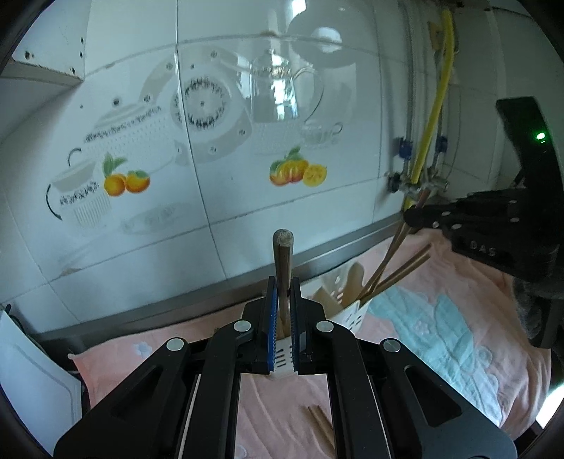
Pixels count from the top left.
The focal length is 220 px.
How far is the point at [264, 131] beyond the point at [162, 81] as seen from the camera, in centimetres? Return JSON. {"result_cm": 8.9}
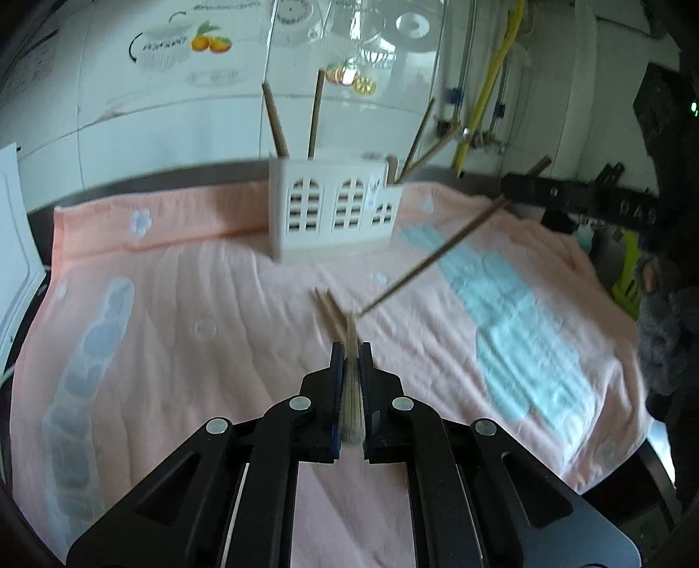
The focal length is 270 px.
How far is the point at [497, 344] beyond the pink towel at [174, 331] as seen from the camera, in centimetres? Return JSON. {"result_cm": 5.4}
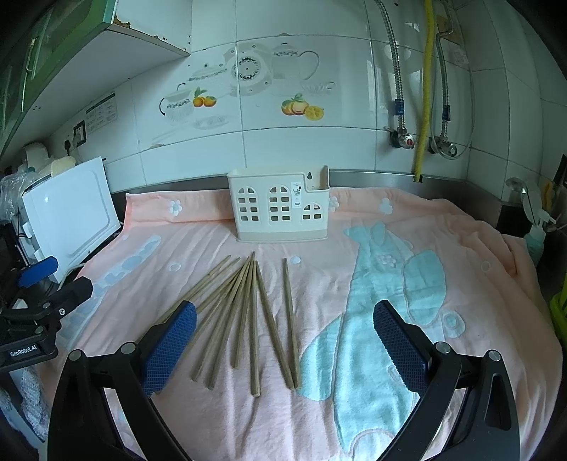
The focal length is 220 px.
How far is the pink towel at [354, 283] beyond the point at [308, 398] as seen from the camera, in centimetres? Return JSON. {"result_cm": 14.7}
